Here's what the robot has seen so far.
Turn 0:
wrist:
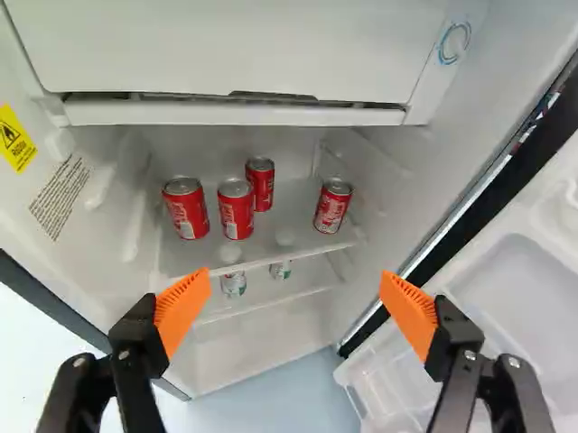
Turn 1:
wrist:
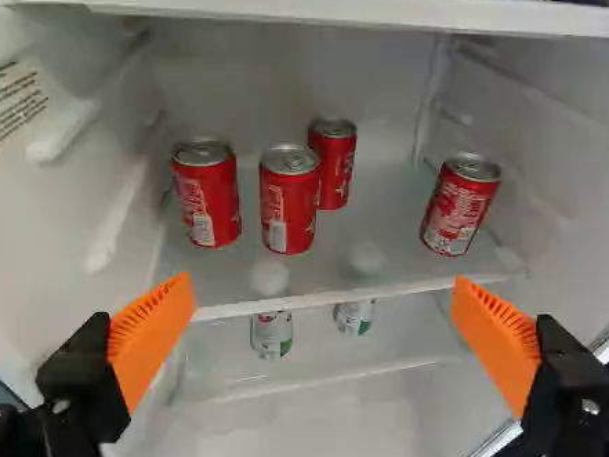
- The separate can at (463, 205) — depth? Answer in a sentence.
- The separate can at (463, 205) has a depth from the camera of 0.312 m.
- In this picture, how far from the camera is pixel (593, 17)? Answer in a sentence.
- The distance from the camera to pixel (593, 17) comes out to 0.180 m.
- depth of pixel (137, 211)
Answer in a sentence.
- From the look of it, pixel (137, 211) is 0.303 m from the camera.
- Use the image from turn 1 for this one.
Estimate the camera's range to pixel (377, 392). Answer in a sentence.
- The photo places pixel (377, 392) at a depth of 0.598 m.
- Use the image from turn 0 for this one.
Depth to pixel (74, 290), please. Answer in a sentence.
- The depth of pixel (74, 290) is 0.165 m.
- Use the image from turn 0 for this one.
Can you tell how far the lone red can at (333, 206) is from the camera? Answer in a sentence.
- The distance between the lens and the lone red can at (333, 206) is 0.391 m.
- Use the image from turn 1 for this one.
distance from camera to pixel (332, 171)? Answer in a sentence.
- The camera sees pixel (332, 171) at a depth of 0.370 m.
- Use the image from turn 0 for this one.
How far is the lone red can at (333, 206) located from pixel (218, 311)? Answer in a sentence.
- The lone red can at (333, 206) and pixel (218, 311) sit about 0.342 m from each other.
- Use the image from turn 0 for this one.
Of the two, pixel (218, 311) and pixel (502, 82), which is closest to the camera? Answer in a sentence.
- Of pixel (218, 311) and pixel (502, 82), nearest the camera position is pixel (502, 82).
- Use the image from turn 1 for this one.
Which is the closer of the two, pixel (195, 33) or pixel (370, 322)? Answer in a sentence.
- Between pixel (195, 33) and pixel (370, 322), the one that comes first in depth is pixel (195, 33).
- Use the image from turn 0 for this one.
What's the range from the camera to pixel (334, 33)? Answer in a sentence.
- The distance from the camera to pixel (334, 33) comes out to 0.177 m.
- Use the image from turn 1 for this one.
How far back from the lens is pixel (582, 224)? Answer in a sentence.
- Measured from the camera, pixel (582, 224) is 0.274 m away.
